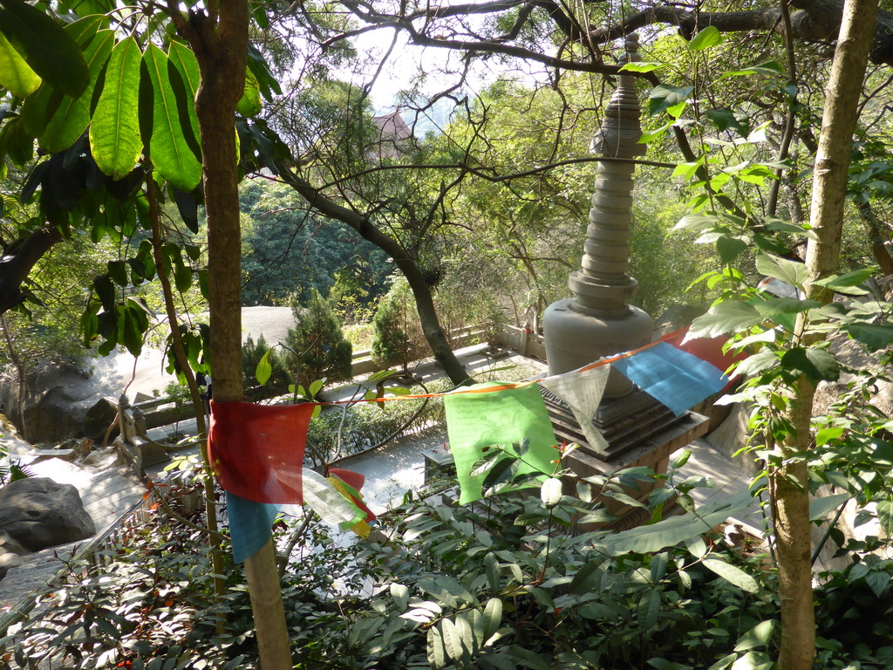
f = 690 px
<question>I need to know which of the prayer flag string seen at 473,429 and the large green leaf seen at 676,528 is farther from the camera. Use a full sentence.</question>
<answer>Of the prayer flag string seen at 473,429 and the large green leaf seen at 676,528, the more remote from the camera is the prayer flag string.</answer>
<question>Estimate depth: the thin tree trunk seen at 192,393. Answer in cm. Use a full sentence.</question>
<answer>The z-distance from the camera to the thin tree trunk seen at 192,393 is 229.1cm.</answer>
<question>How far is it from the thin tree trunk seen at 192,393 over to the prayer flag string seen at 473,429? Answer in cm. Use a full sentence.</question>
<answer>Measured in 3D, the distance from the thin tree trunk seen at 192,393 to the prayer flag string seen at 473,429 is 96.6cm.</answer>
